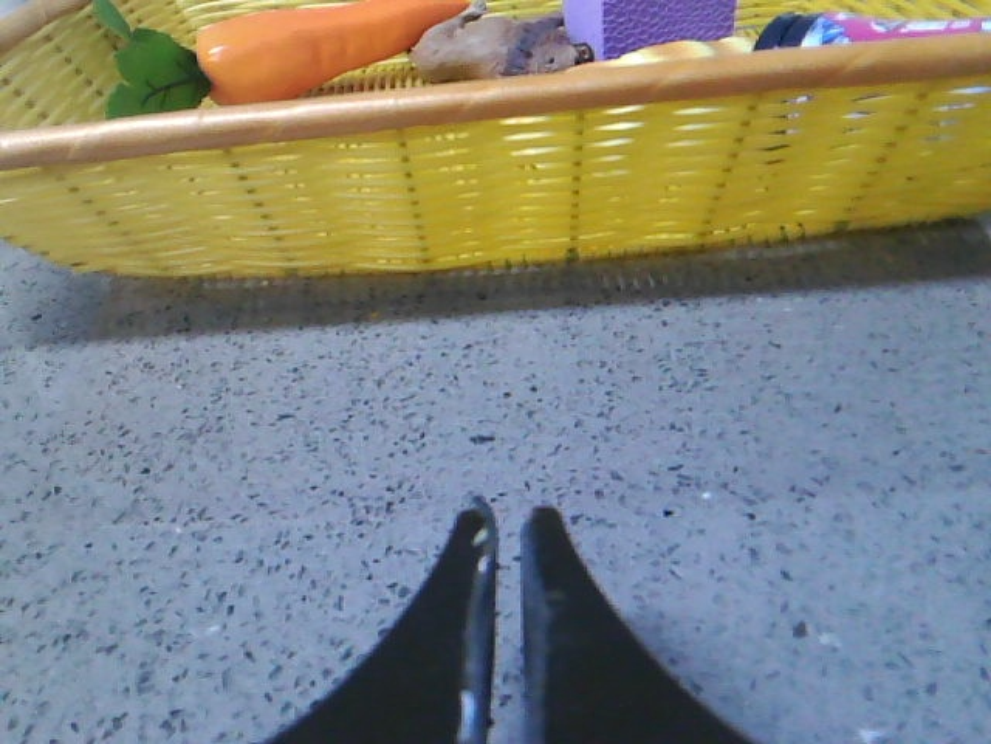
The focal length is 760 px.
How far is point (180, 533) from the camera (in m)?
0.174
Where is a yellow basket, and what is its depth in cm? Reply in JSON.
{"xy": [387, 174], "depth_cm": 20.2}
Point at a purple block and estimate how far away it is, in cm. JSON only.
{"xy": [613, 27], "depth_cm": 32.0}
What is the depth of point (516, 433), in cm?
19.1
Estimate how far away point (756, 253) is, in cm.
24.7
